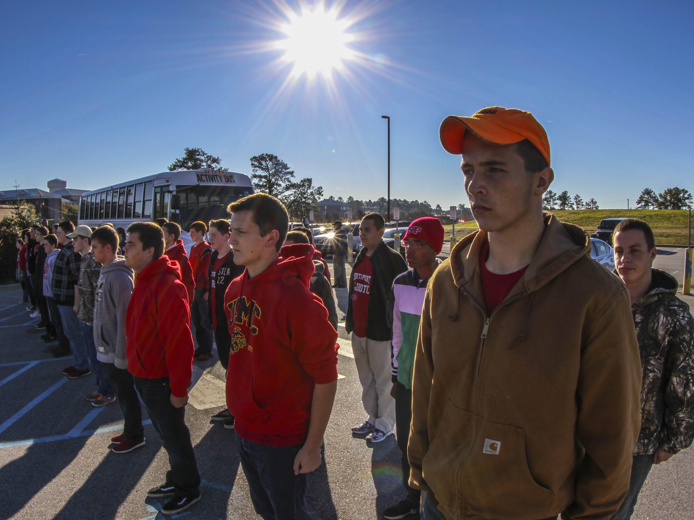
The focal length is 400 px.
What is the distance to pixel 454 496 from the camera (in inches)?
56.3

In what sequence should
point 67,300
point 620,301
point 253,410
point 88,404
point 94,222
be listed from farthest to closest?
1. point 94,222
2. point 67,300
3. point 88,404
4. point 253,410
5. point 620,301

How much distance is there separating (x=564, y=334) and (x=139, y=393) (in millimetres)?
2999

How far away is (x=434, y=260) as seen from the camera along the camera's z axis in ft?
10.4

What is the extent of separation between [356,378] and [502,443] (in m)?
4.40

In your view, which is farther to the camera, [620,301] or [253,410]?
[253,410]

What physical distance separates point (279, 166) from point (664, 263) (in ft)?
120

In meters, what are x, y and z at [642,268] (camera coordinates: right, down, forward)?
(1.74, 0.05, 2.38)

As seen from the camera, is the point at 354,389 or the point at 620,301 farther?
the point at 354,389

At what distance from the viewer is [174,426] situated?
2.99 meters

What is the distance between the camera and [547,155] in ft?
4.70

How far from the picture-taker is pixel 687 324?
6.86 feet

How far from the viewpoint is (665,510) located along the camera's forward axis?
9.50ft

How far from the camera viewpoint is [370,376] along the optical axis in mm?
4266

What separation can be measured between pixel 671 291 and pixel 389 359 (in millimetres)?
2491

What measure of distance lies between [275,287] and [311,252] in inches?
10.8

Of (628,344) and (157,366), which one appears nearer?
(628,344)

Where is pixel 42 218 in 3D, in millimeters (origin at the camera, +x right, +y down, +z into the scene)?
(-31688, -4315, 42025)

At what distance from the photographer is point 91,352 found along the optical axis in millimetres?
5222

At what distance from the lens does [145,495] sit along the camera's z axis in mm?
3209

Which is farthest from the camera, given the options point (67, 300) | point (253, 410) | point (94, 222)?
point (94, 222)

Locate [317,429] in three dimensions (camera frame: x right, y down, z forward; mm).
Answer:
(-146, 851, 2025)

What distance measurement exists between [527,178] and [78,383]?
6.26m
